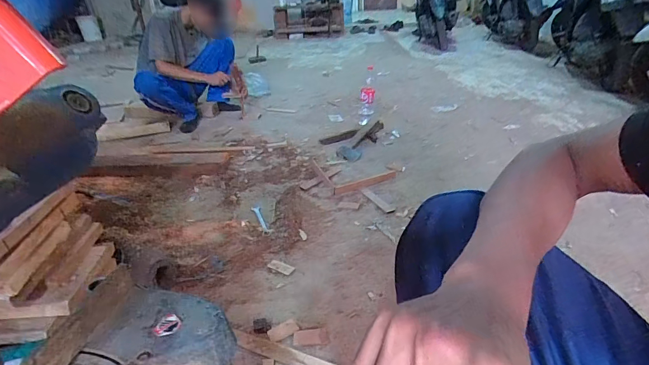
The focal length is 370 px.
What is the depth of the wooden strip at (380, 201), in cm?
144.9
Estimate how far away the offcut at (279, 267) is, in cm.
111.3
